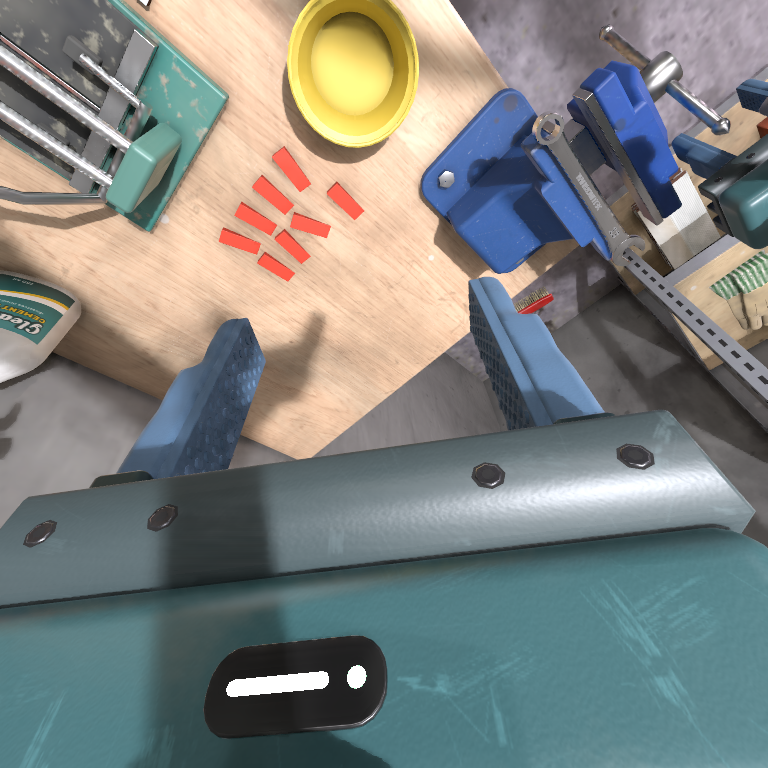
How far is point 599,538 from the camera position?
0.052 m

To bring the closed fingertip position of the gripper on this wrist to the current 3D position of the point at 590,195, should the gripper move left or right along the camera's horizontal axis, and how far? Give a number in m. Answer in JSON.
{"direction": "right", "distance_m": 0.184}

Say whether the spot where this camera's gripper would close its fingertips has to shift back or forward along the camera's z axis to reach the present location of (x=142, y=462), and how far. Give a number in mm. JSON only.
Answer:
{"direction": "back", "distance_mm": 57}

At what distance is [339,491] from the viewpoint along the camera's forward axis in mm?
62

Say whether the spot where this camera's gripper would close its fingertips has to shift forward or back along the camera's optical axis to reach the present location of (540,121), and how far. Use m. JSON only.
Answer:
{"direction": "forward", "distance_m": 0.155}

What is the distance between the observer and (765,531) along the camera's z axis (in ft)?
3.200

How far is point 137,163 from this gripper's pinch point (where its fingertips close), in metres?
0.310

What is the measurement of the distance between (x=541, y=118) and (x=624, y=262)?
0.549ft

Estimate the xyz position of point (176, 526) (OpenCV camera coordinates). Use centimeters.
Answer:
(-3.1, 2.2, 6.2)

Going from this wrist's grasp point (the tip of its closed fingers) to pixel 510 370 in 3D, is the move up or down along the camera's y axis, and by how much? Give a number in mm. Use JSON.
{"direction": "down", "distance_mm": 19}

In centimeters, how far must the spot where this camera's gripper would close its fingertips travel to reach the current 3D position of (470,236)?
32.3

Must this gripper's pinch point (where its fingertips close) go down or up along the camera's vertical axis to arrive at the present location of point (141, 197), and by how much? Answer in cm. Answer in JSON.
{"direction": "up", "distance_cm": 14.4}

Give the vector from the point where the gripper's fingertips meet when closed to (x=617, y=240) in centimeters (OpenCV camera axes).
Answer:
(22.5, -11.0, 22.9)

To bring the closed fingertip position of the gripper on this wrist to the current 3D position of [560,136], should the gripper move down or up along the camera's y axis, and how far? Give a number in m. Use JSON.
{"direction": "up", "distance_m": 0.168}

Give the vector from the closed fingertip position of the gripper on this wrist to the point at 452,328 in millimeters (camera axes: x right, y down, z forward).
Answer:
(108, -58, 447)

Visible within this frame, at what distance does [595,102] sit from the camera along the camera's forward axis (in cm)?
30.7

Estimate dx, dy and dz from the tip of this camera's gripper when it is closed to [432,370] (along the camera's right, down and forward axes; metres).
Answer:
(0.192, -0.029, 1.401)

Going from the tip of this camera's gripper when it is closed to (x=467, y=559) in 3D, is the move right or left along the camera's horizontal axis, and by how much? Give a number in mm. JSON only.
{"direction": "right", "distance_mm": 19}
